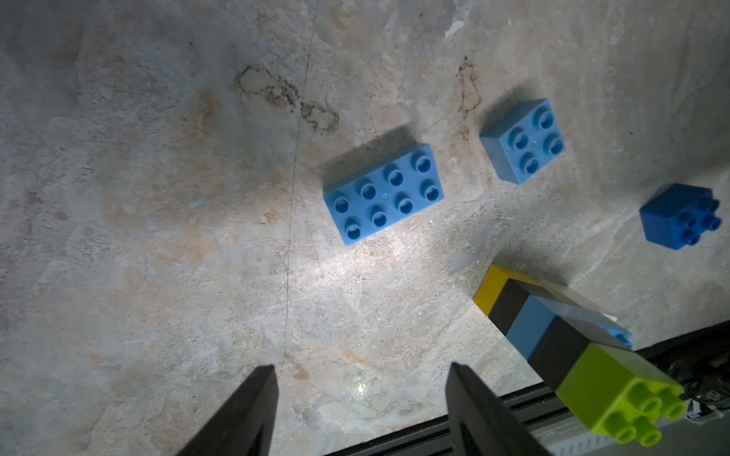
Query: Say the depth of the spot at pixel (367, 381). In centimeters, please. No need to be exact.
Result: 21 centimeters
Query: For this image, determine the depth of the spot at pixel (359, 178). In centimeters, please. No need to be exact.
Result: 14 centimeters
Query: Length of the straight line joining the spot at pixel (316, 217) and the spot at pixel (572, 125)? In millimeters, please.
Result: 174 millimeters
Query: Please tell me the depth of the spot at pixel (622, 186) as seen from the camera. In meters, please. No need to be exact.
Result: 0.18 meters
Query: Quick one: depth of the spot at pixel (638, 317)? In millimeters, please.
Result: 236 millimeters
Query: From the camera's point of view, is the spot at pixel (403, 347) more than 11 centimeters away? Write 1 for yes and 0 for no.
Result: 1
